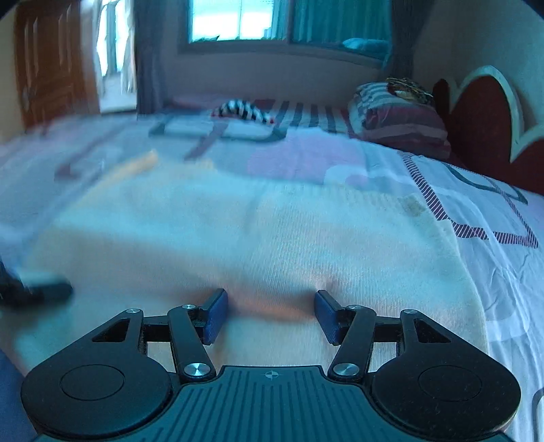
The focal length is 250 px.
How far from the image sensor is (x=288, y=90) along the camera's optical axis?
1.660 m

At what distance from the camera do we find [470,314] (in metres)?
0.138

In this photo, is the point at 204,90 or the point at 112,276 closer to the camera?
the point at 112,276

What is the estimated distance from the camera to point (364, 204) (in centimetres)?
23.3

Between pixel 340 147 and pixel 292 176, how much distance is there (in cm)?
13.3

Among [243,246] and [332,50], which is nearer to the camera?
[243,246]

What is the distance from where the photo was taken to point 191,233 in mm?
167

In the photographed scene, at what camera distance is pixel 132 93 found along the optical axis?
299.5 centimetres

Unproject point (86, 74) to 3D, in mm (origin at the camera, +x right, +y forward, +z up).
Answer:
(-1912, 1689, 1658)

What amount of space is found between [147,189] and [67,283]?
0.111 metres

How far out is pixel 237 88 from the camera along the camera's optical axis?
1.674 m

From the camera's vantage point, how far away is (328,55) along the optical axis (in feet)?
4.805

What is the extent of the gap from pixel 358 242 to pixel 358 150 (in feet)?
0.767

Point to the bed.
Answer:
(492, 238)

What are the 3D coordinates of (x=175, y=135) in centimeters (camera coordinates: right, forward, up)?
(-15.5, 36.6, 16.0)

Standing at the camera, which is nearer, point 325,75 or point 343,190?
point 343,190

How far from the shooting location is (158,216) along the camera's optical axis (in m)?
0.180

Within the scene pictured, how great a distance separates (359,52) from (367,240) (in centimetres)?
199.9
